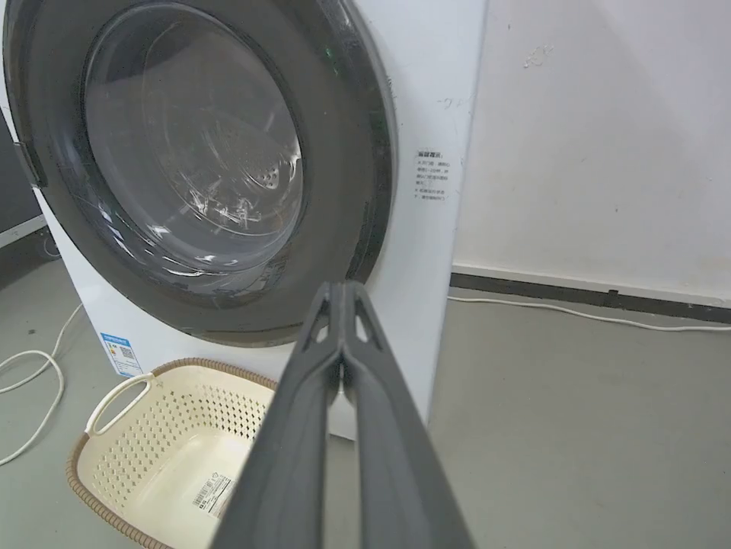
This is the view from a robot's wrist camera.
> Out of the spot at pixel column 129, row 162 and the spot at pixel column 578, row 330, which is closer in? Reply in plain English.
The spot at pixel column 129, row 162, it seems.
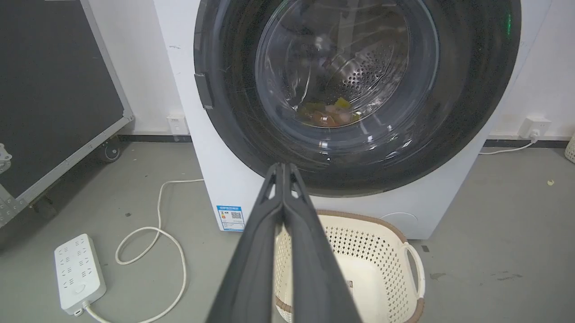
> Out of the spot at pixel column 72, row 41 and the spot at pixel column 252, row 52, which is closer in? Reply in plain English.
The spot at pixel column 252, row 52, it seems.
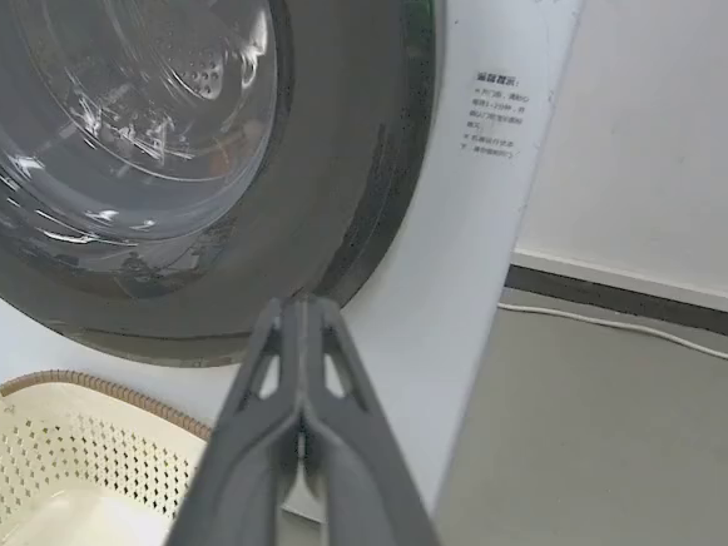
> Out of the spot at pixel column 553, row 427 and the spot at pixel column 242, row 31, which is closer in? Reply in plain English.
The spot at pixel column 242, row 31, it seems.
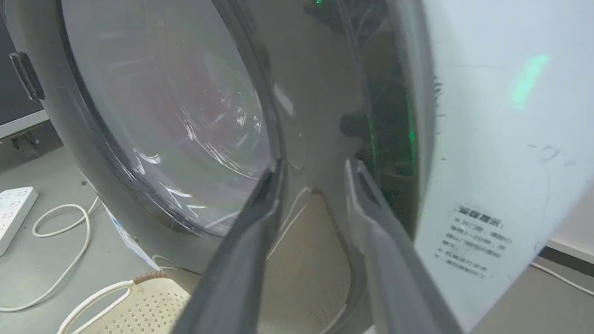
> Out of the spot at pixel column 102, row 112 and the spot at pixel column 165, row 290, which is closer in? Reply in plain English.
The spot at pixel column 102, row 112, it seems.
